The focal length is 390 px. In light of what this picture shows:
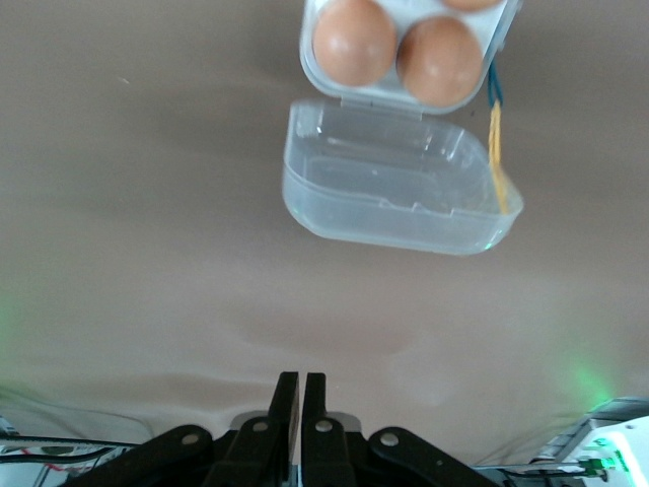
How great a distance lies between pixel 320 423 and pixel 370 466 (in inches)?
0.74

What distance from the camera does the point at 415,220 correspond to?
0.499ft

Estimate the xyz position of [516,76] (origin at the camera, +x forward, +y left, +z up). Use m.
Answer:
(0.248, -0.120, 0.109)

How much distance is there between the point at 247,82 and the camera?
24.8 centimetres

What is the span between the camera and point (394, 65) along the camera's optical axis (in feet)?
0.691

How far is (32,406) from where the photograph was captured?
51.6cm

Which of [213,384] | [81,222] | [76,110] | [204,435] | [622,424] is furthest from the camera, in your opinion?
[622,424]

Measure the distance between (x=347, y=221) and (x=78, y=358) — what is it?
43.5 centimetres

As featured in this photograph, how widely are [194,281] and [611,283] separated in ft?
1.315

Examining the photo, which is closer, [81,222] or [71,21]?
[71,21]

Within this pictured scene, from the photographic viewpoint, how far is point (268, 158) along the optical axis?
28.3 centimetres

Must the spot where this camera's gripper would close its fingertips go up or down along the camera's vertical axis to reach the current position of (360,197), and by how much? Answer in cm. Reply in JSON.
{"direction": "up", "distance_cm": 8.1}

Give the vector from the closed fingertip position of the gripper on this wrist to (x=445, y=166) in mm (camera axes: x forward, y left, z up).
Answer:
(66, -80, 110)

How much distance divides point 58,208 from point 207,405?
0.330 m

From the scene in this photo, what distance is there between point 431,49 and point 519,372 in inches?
16.91

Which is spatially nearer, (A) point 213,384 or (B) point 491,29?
(B) point 491,29

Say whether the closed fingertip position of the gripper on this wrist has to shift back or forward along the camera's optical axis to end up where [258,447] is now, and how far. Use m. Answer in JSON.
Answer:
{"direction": "back", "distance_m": 0.058}

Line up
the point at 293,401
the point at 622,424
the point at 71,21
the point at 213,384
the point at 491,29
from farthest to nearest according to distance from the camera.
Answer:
1. the point at 622,424
2. the point at 213,384
3. the point at 71,21
4. the point at 491,29
5. the point at 293,401

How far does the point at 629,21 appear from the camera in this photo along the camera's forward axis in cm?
22.9

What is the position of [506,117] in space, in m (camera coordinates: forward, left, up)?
(0.266, -0.122, 0.089)

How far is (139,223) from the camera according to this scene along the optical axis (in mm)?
319

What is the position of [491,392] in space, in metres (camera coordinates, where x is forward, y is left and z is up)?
(0.517, -0.217, -0.191)

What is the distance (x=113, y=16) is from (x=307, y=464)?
25.3 centimetres

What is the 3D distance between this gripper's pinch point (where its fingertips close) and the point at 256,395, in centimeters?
37.7

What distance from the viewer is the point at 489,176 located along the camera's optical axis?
197mm

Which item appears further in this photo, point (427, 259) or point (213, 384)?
point (213, 384)

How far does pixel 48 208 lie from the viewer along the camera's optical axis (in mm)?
307
